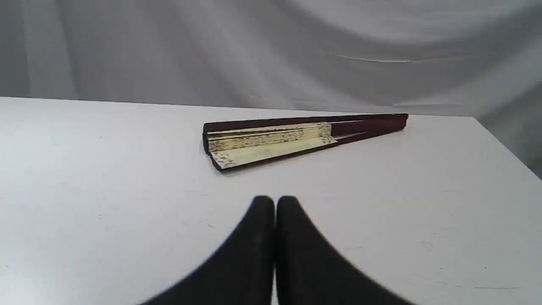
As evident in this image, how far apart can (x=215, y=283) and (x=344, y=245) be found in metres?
0.349

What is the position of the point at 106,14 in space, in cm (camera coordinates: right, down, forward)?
(-57.8, -40.1, 133.6)

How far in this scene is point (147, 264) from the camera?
0.363 meters

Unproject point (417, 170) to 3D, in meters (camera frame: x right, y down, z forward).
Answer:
(0.194, 0.052, 0.533)

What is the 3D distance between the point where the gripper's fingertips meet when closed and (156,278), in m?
0.271

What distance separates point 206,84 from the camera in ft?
4.727

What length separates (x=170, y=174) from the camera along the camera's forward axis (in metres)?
0.493

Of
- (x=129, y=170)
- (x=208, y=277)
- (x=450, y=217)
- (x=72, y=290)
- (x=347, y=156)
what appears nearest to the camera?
(x=208, y=277)

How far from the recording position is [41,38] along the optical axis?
1.366m

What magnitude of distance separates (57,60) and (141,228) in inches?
48.92

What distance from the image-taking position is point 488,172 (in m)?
0.535

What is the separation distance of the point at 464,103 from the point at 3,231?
143.3 centimetres

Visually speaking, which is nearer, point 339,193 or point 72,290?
point 72,290

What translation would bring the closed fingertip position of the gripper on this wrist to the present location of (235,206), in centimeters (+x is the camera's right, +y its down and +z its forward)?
(-4.6, 5.6, 32.2)

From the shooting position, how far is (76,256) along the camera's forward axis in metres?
0.368

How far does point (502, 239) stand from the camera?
41.8 centimetres

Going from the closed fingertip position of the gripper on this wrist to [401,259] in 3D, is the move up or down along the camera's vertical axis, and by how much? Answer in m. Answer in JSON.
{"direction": "down", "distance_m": 0.096}

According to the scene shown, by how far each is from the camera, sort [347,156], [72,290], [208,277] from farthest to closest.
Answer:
[347,156], [72,290], [208,277]

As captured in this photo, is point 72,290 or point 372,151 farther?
point 372,151

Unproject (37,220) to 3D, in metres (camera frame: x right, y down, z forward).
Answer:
(-0.249, 0.093, 0.408)

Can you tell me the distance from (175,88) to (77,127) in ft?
2.862

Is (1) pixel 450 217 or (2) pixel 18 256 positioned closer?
(2) pixel 18 256

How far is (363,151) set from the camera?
22.52 inches

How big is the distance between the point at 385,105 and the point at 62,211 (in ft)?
4.058

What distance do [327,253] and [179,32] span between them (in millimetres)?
1371

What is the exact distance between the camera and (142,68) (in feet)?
4.650

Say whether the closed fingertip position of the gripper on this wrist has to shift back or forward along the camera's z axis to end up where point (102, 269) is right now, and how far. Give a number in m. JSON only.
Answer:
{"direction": "forward", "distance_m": 0.234}
